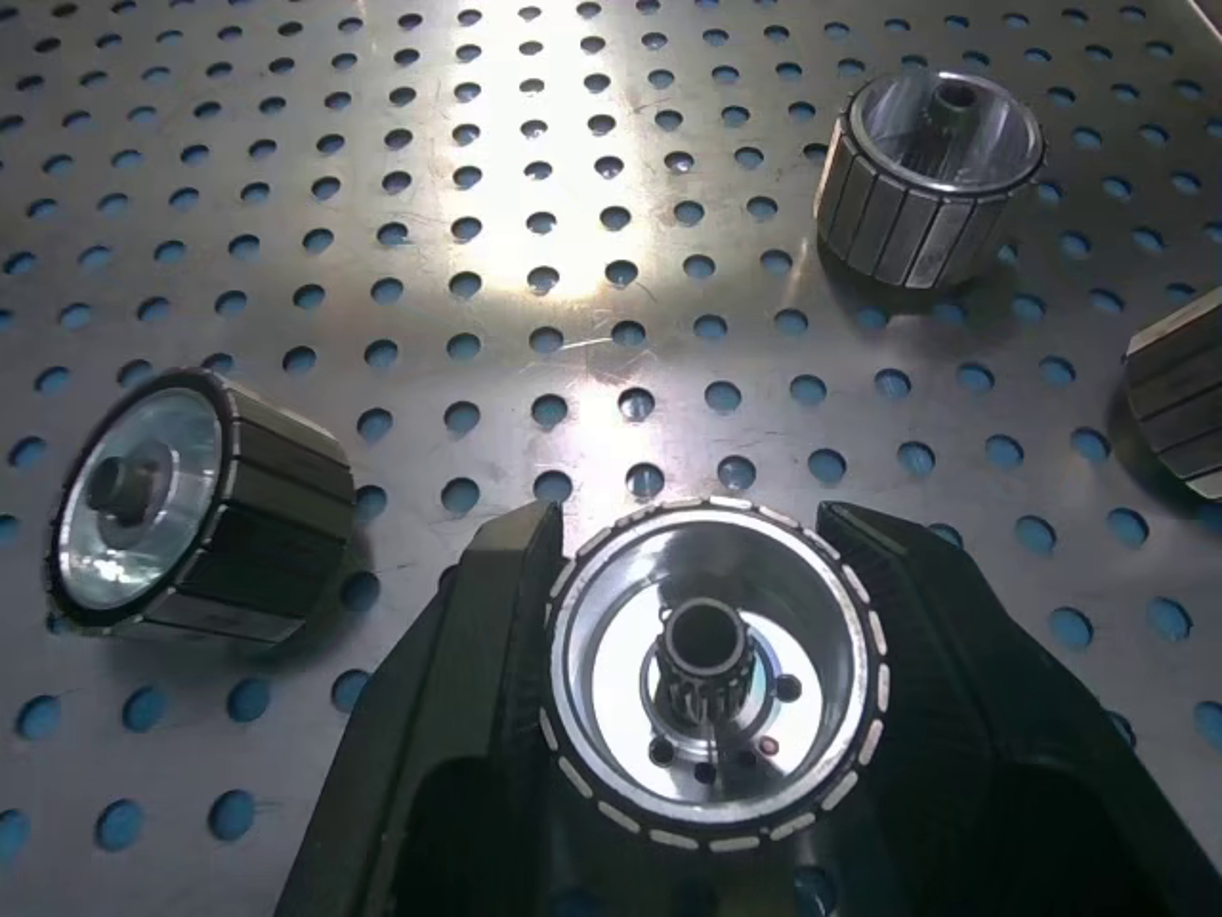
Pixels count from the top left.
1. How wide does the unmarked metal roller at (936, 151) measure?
3.3 cm
